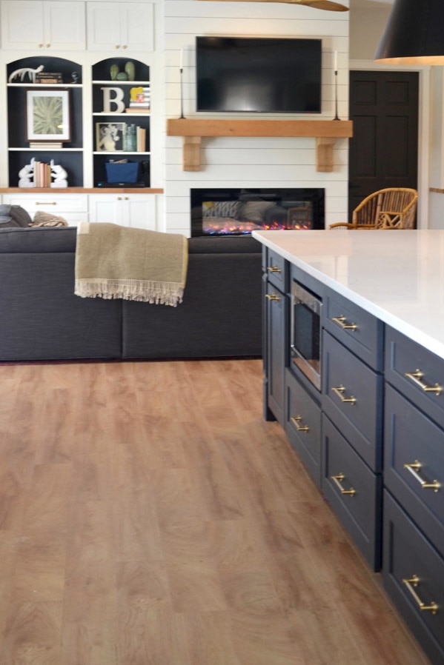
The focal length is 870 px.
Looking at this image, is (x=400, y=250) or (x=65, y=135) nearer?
(x=400, y=250)

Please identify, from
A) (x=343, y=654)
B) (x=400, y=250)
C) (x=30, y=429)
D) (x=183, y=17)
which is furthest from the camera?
(x=183, y=17)

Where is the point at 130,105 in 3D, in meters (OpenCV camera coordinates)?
(-0.92, -2.27, 8.70)

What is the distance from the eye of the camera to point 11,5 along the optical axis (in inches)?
324

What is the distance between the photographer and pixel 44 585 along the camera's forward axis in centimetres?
238

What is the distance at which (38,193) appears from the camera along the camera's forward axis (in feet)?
27.9

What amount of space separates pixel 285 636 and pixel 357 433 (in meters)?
0.58

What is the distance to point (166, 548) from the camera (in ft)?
8.63

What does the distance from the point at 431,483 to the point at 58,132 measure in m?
7.53

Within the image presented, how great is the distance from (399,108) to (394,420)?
7838 mm

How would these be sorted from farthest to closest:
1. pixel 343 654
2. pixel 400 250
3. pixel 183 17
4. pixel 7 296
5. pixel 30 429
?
pixel 183 17
pixel 7 296
pixel 30 429
pixel 400 250
pixel 343 654

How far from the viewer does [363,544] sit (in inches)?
93.7

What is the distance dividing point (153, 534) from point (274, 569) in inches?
17.4

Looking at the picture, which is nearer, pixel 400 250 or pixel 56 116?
pixel 400 250

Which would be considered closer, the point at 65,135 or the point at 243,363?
the point at 243,363

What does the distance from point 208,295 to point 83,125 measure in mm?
4154

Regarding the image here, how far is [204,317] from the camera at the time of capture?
5.13 meters

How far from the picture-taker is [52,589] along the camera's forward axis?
7.73ft

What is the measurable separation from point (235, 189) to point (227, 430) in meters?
4.79

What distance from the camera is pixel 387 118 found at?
934cm

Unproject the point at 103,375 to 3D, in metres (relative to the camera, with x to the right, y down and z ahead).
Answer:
(-0.67, 0.24, 4.91)

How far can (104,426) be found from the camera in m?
3.95

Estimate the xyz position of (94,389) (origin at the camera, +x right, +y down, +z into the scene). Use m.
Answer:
(-0.67, 0.30, 4.61)
